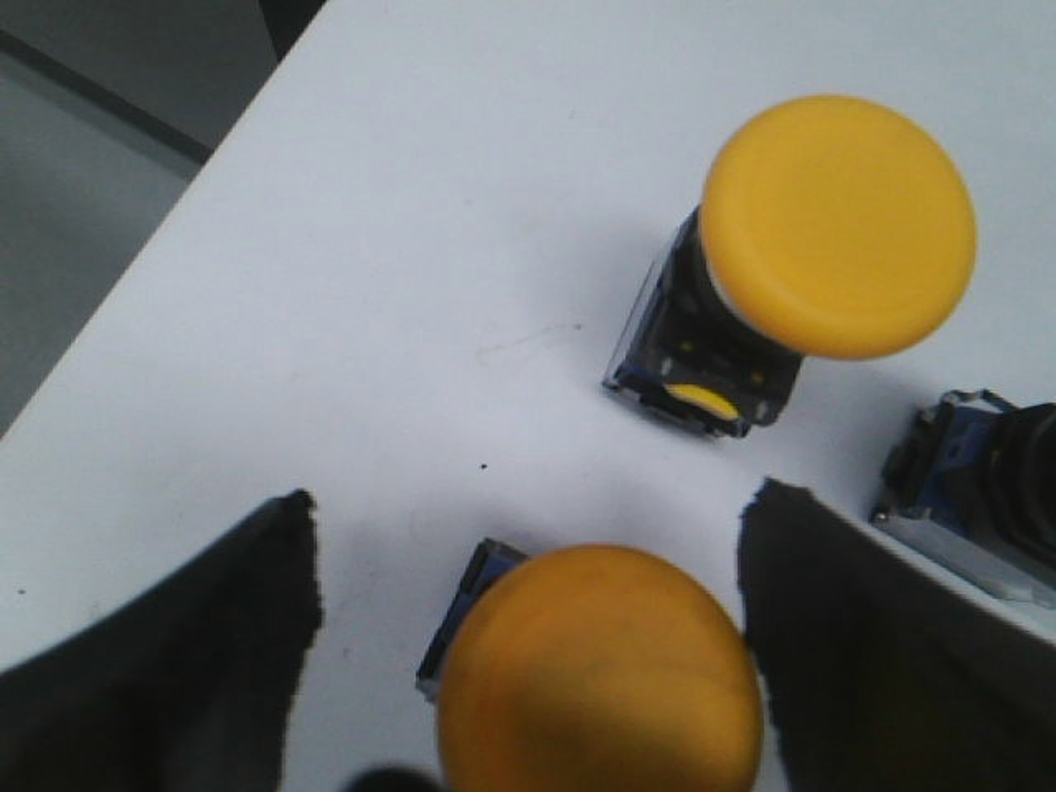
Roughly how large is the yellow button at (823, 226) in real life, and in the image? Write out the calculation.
Physical size ~ 3.8 cm
Opposite edges: (700, 226), (974, 226)
Apparent size = 974 - 700 = 274 px
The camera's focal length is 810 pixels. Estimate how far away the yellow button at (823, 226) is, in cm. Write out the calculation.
Depth = focal length * physical size / apparent size = 810 * 3.8 / 274 = 11.2 cm
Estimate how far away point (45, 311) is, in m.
0.900
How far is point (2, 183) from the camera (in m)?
0.925
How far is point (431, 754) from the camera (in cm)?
15.8
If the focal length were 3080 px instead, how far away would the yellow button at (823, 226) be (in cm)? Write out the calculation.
Depth = focal length * physical size / apparent size = 3080 * 3.8 / 274 = 42.7 cm
